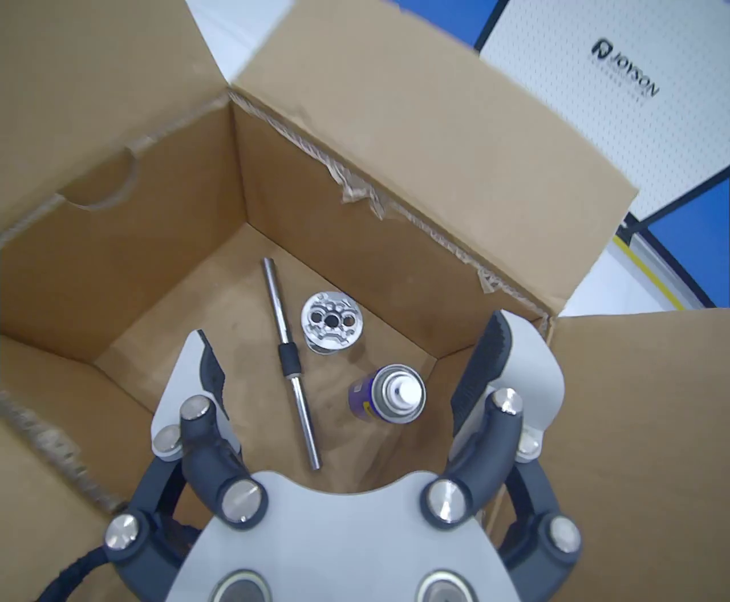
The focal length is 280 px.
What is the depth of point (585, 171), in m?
0.189
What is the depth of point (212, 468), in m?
0.066
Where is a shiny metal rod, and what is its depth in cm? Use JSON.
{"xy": [270, 270], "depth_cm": 30.2}
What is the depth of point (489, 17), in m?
1.368
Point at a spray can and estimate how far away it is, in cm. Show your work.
Position in the image: (391, 394)
Edges: (386, 365), (386, 421)
Span in pixels = 421 - 365 = 56 px
Real span ~ 4.0 cm
Depth = focal length * real span / span in pixels = 280 * 4.0 / 56 = 20.0 cm
